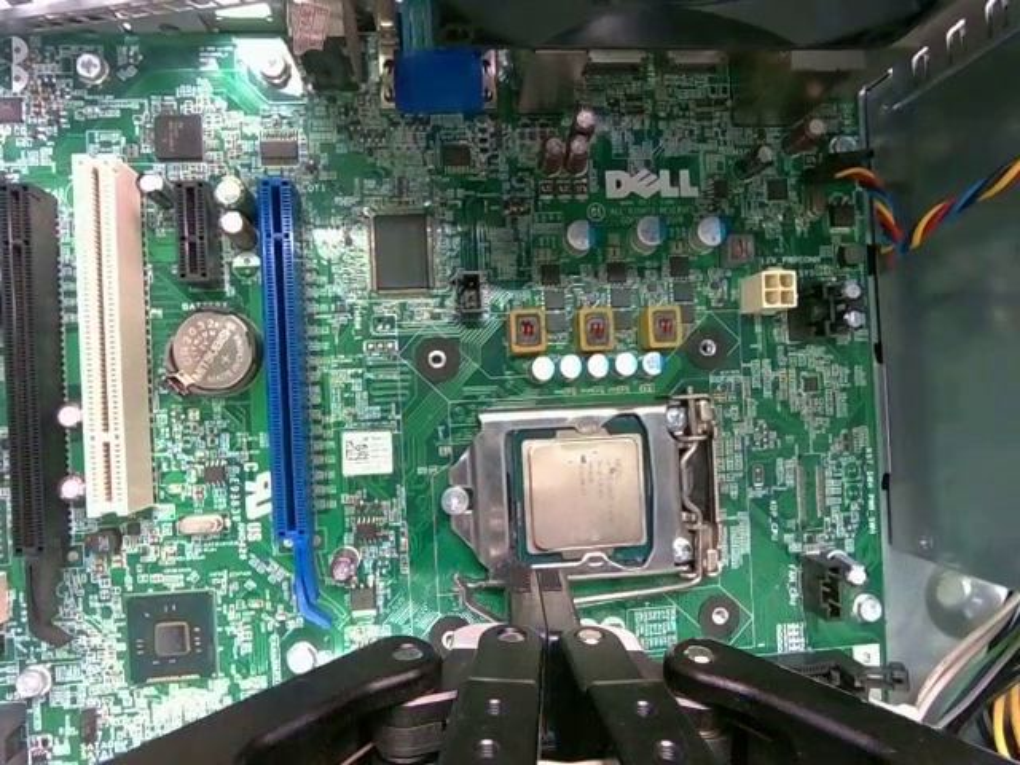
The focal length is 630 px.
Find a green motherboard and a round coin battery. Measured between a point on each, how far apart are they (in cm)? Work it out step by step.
Green motherboard: at (477, 209), depth ≈ 17.2 cm
Round coin battery: at (212, 348), depth ≈ 15.9 cm
Offset in the image plane ≈ 7.7 cm
Depth offset = 17.2 - 15.9 = 1.3 cm
Straight-line distance = sqrt(offset in the image plane^2 + depth offset^2) = sqrt(7.7^2 + 1.3^2) = 7.8 cm
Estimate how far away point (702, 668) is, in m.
0.10
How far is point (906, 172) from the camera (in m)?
0.18
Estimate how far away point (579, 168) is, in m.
0.17
